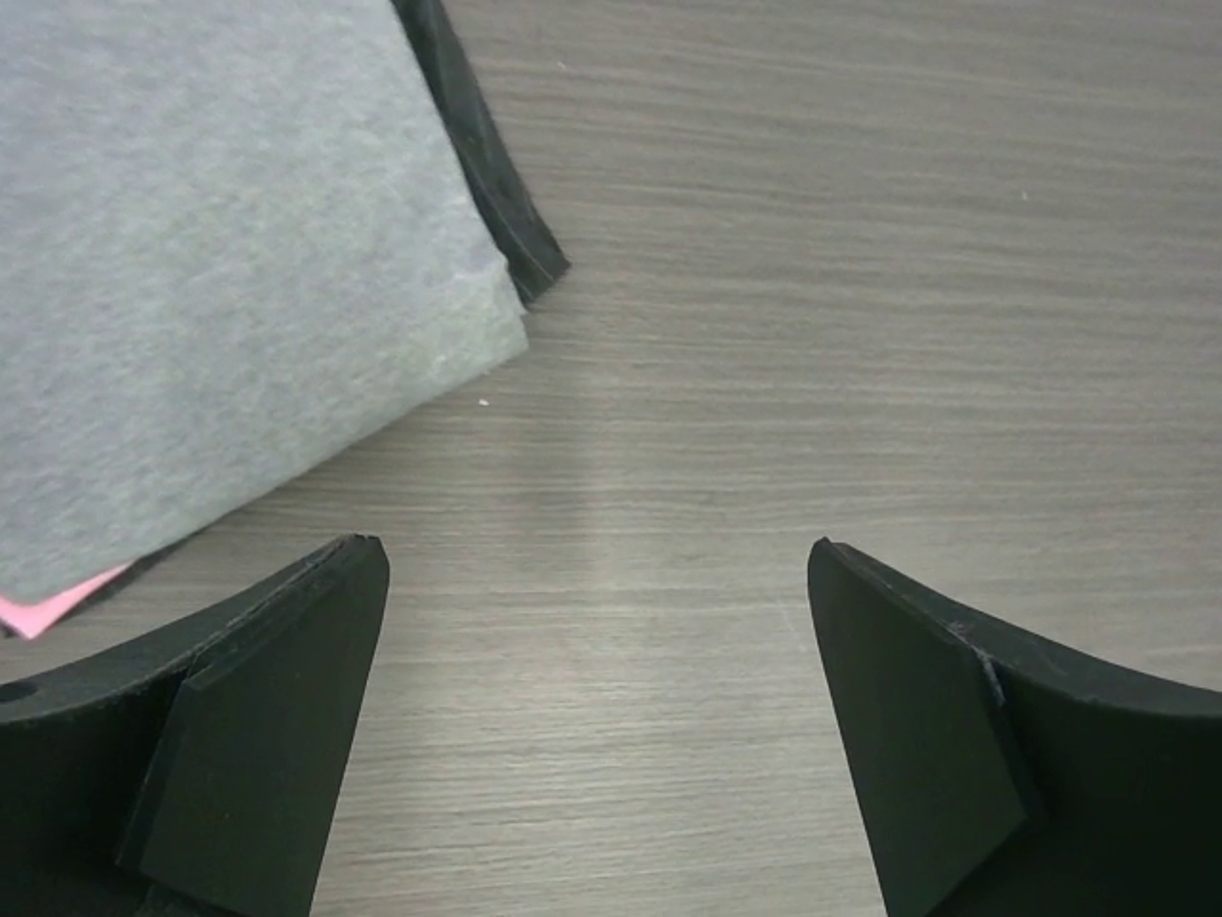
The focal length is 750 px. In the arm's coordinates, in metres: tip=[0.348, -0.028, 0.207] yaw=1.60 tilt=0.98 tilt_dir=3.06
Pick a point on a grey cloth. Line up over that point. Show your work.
Grey cloth: pixel (252, 266)
Going straight down, the gripper lands at: (532, 544)
Offset right in the image ≈ -0.108 m
Offset up in the image ≈ 0.104 m
Image right, in the arm's axes = (cos(yaw), sin(yaw)) = (cos(1.60), sin(1.60)) = (-0.029, 1.000)
Image up, in the arm's axes = (-sin(yaw), cos(yaw)) = (-1.000, -0.029)
Move = offset right × image right + offset up × image up = -0.108 × (-0.029, 1.000) + 0.104 × (-1.000, -0.029) = (-0.101, -0.111) m
New position = tip + move = (0.348, -0.028) + (-0.101, -0.111) = (0.247, -0.139) m
Distance to move = √((-0.101)² + (-0.111)²) = 0.150 m
Lined up before moving (within 0.02 m)? 0.150 ≥ 0.02, so no
